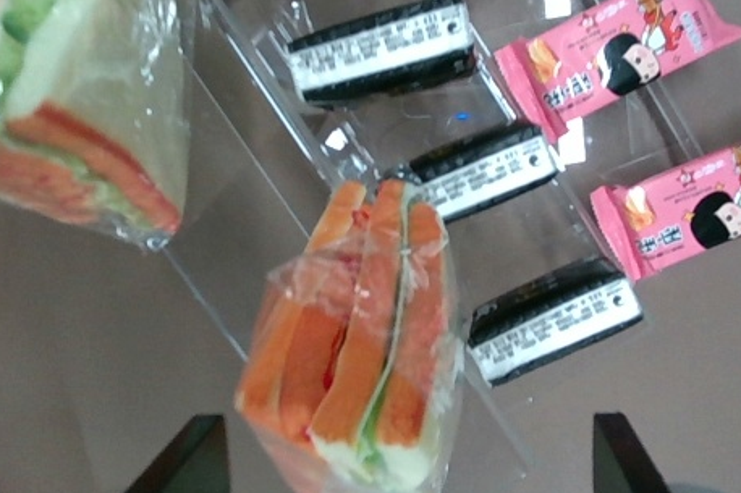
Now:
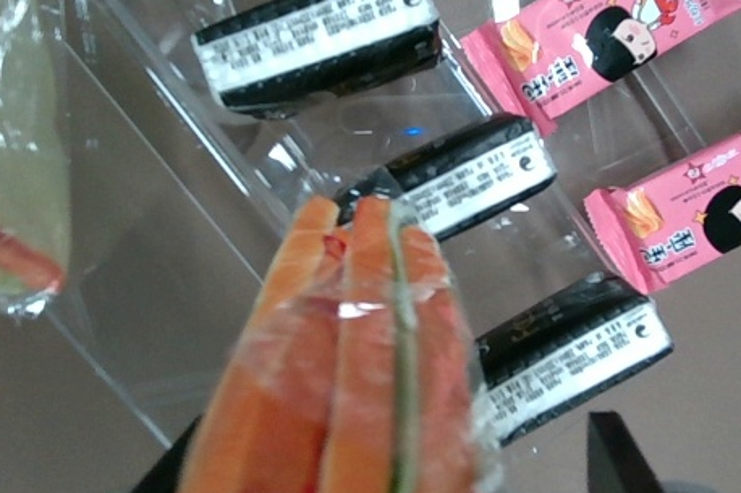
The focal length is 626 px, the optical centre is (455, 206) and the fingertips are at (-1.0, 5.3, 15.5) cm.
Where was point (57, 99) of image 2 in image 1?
[183, 89]
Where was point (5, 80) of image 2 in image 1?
[157, 75]
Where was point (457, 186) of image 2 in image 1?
[478, 175]
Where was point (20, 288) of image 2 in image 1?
[151, 227]
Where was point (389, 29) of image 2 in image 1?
[434, 50]
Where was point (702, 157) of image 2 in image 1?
[694, 165]
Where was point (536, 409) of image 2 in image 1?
[529, 356]
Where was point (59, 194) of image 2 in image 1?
[183, 160]
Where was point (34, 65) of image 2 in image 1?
[175, 65]
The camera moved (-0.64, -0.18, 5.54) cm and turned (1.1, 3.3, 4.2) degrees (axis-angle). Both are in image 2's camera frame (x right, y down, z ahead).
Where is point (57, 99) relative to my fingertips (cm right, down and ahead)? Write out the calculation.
Match in image 1: (183, 89)
Lens distortion: small
Corrected for the turn = (183, 89) rotated by (-1.1, -3.3, -4.2) degrees = (132, 120)
Parallax in x = 132 − 57 = 75 px
Pixels from centre = 132 − 455 = -323 px
Depth = (focal length × move right − pixels from centre × move ahead) ÷ parallax = (626 × (-0.64) − (-323) × 5.54) ÷ 75 = (-400.64 − (-1789.42)) ÷ 75 = 1388.78 ÷ 75 = 18.5 cm
Right of the camera = (x − centre x) × depth ÷ focal length = (57 − 455) × 18.5 ÷ 626 = -11.8 cm
Down from the camera = (y − centre y) × depth ÷ focal length = (99 − 206) × 18.5 ÷ 626 = -3.2 cm
From the fingertips = (right, down, depth) − fingertips = (-11.8, -3.2, 18.5) − (-1.0, 5.3, 15.5) = (-10.8, -8.5, 3.0) cm
Between the fingers? no
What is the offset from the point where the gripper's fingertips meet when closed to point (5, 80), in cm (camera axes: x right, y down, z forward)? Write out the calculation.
Match in image 1: (157, 75)
Lens distortion: small
Corrected for the turn = (157, 75) rotated by (-1.1, -3.3, -4.2) degrees = (104, 108)
Parallax in x = 104 − 5 = 99 px
Pixels from centre = 104 − 455 = -351 px
Depth = (focal length × move right − pixels from centre × move ahead) ÷ parallax = (626 × (-0.64) − (-351) × 5.54) ÷ 99 = (-400.64 − (-1944.54)) ÷ 99 = 1543.9 ÷ 99 = 15.6 cm
Right of the camera ≈ -11.4 cm
Down from the camera ≈ -3.2 cm
From the fingertips = (right, down, depth) − fingertips = (-11.4, -3.2, 15.6) − (-1.0, 5.3, 15.5) = (-10.4, -8.5, 0.1) cm
Between the fingers? no
